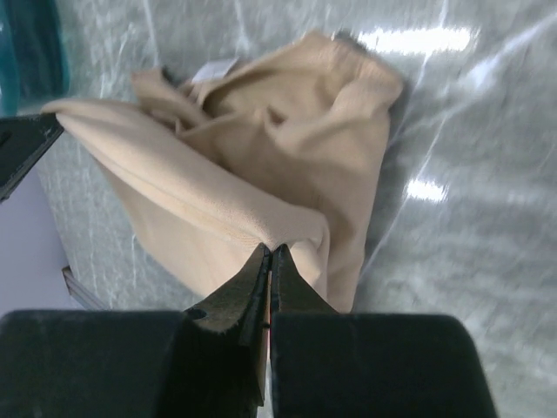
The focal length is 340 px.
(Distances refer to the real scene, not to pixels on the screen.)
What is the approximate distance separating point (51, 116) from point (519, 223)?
0.325m

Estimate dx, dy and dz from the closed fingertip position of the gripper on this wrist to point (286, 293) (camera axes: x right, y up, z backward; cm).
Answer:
(0.6, -0.4, 6.1)

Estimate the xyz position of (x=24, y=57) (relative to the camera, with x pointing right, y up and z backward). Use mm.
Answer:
(-283, 163, -367)

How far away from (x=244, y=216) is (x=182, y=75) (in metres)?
0.192

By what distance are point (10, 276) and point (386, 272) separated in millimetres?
813

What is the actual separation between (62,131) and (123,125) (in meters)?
0.084

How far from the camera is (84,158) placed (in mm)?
484

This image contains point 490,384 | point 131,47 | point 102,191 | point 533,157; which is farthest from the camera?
point 102,191

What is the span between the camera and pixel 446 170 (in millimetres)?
181

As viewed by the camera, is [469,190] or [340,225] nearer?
[469,190]

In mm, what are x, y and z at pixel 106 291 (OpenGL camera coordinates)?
(-334, -156, -634)

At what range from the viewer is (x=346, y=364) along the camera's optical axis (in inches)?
1.20

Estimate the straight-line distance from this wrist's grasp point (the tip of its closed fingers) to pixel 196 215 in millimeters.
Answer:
49

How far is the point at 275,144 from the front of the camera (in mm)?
215

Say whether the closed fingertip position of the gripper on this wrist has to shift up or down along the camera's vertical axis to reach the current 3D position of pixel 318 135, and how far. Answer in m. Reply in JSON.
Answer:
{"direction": "up", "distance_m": 0.059}

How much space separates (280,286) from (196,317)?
0.093ft

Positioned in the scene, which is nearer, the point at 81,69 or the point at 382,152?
the point at 382,152

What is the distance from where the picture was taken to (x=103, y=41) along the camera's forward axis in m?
0.351

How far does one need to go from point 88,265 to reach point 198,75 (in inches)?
21.50

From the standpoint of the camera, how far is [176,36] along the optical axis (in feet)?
0.910

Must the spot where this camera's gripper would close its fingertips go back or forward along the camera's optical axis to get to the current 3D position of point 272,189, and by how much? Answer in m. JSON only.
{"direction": "forward", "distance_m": 0.078}

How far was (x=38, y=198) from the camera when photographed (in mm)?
705

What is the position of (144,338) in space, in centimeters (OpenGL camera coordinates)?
(-1.3, -1.2, -3.2)

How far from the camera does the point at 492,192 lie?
171 millimetres

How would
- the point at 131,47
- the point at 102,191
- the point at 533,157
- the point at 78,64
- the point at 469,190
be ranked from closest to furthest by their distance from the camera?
the point at 533,157, the point at 469,190, the point at 131,47, the point at 78,64, the point at 102,191

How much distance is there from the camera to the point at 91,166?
0.478 metres
